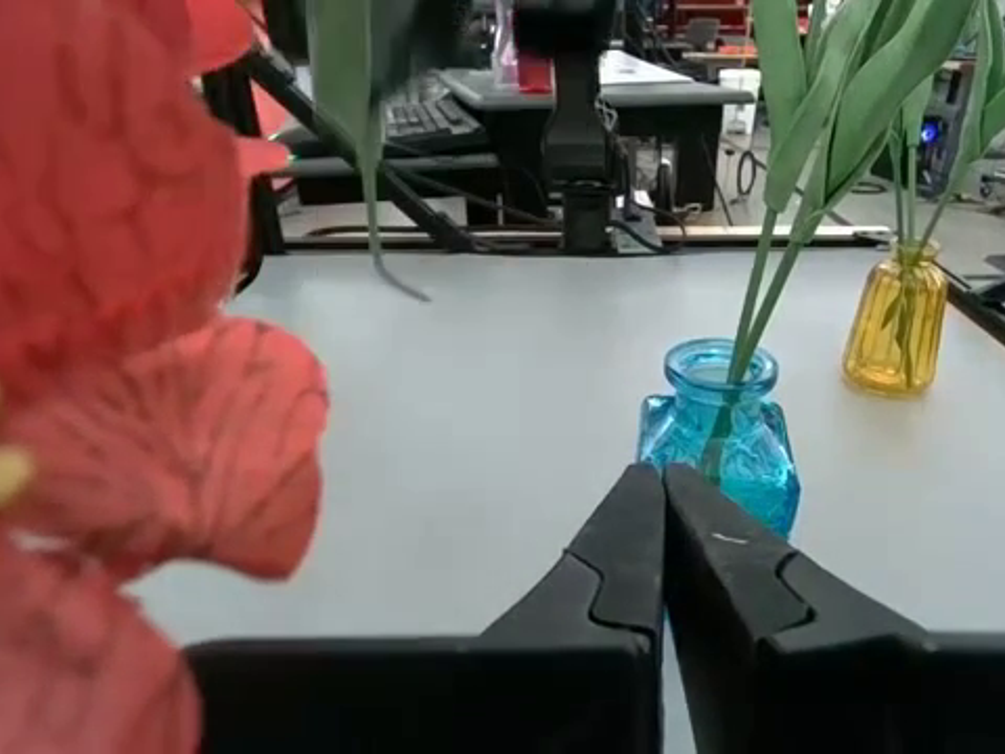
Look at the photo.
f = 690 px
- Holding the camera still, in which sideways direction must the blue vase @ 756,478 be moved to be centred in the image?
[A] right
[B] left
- B
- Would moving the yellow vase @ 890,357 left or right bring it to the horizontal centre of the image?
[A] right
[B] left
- B
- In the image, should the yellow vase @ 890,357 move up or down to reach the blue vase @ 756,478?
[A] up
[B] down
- B
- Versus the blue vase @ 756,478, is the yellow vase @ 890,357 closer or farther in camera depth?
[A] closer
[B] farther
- B
